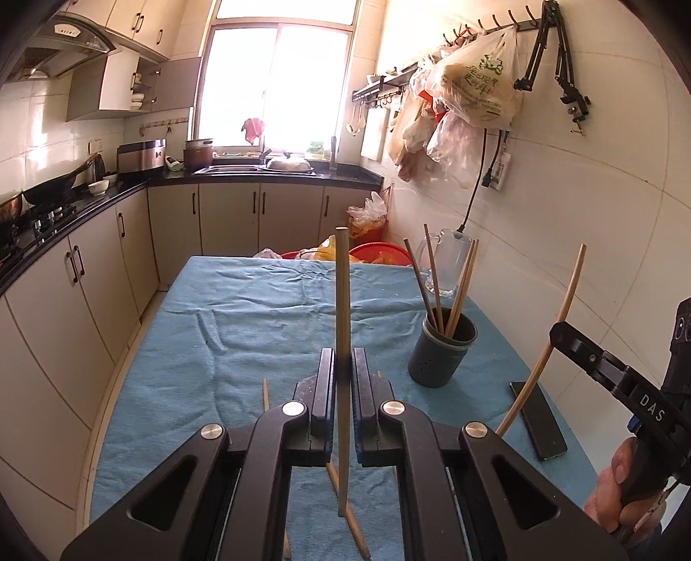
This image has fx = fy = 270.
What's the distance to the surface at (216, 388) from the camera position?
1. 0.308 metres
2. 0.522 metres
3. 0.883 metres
1
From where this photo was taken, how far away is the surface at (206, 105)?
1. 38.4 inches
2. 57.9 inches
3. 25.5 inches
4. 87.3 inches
2
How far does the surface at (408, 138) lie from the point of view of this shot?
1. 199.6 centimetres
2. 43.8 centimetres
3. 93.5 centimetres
3
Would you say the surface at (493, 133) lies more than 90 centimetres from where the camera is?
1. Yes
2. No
2
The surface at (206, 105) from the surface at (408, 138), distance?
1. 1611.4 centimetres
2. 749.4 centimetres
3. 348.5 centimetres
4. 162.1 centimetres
4
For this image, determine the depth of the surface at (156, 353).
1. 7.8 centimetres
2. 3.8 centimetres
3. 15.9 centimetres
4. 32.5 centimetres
4
